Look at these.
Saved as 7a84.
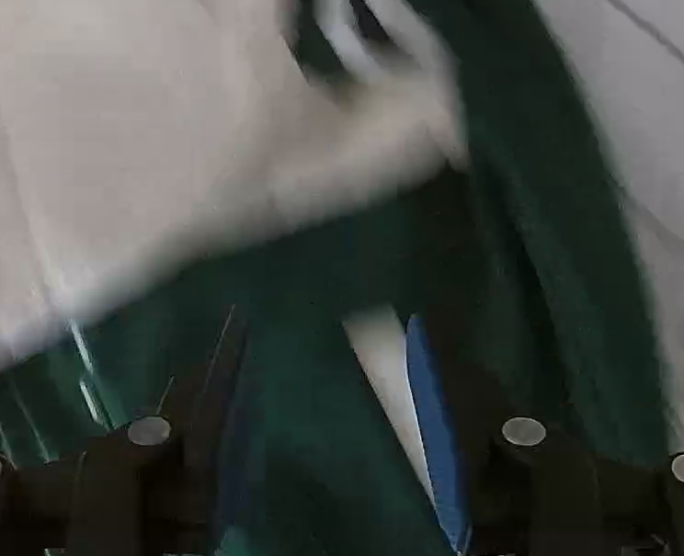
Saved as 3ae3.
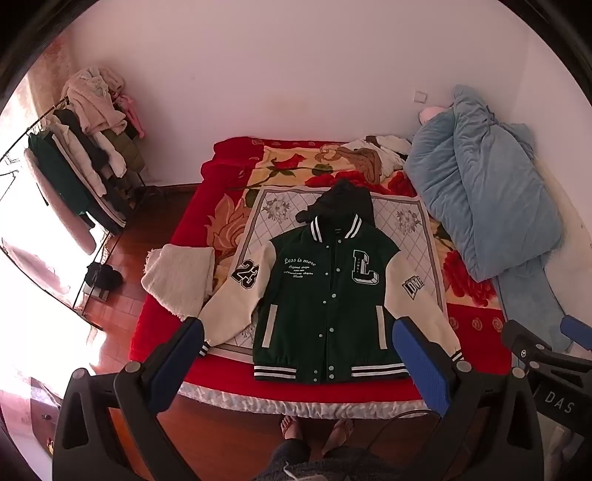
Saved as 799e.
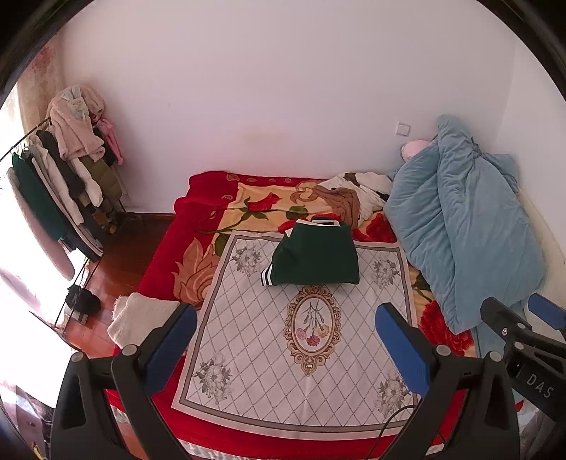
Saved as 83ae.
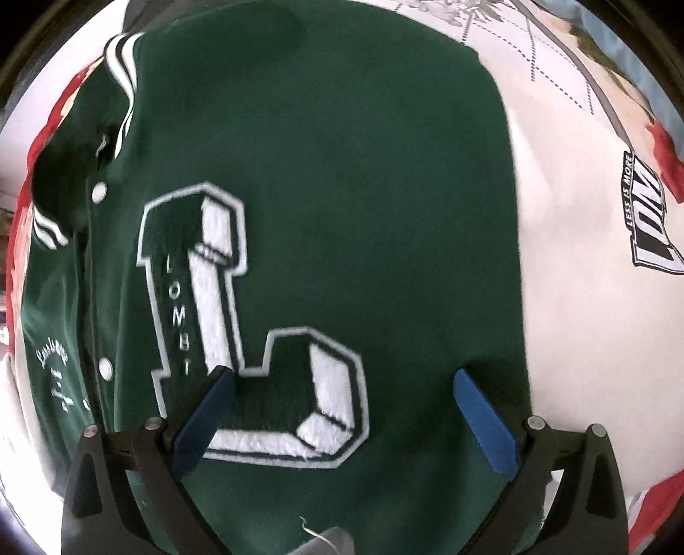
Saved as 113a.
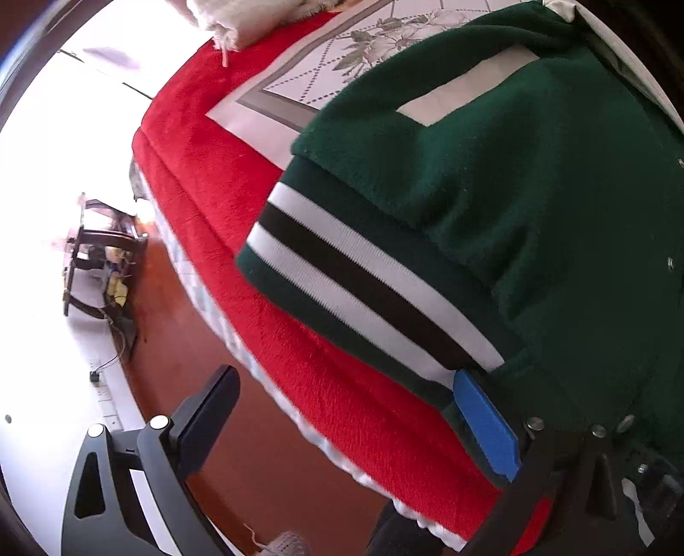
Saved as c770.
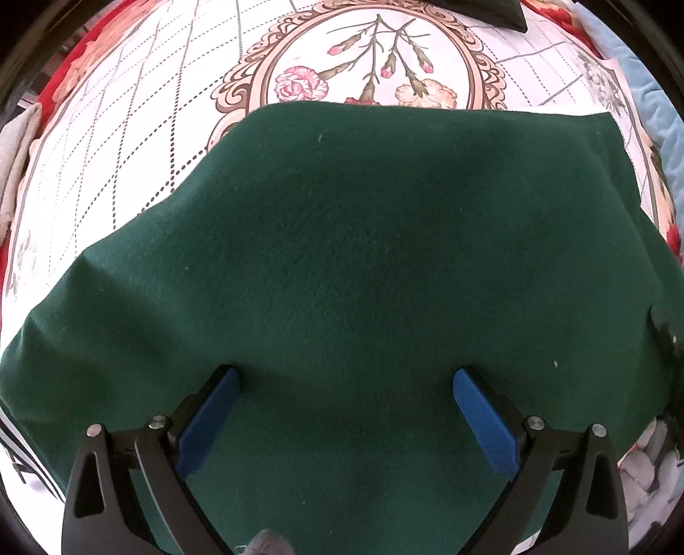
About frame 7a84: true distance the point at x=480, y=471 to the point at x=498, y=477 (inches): 0.1
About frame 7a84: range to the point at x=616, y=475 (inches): 2.9
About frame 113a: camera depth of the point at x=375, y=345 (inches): 4.3
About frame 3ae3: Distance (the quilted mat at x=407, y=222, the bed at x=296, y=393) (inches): 32.1
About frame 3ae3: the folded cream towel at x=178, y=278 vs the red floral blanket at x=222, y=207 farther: red floral blanket
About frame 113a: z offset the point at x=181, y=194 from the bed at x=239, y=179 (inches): 1.2
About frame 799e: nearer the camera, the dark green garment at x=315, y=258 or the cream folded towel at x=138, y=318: cream folded towel
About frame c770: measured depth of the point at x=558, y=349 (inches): 4.2
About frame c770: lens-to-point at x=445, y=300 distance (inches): 4.4
